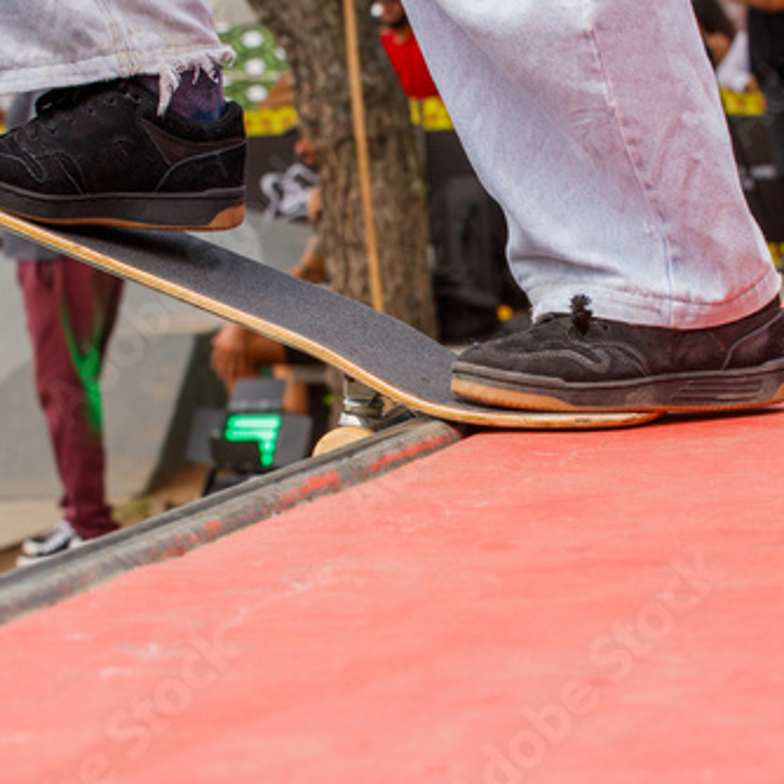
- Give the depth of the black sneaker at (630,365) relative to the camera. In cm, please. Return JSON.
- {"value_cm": 183.5}
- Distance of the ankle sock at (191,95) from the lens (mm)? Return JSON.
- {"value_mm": 1986}
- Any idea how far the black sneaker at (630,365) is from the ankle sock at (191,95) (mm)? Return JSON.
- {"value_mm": 482}
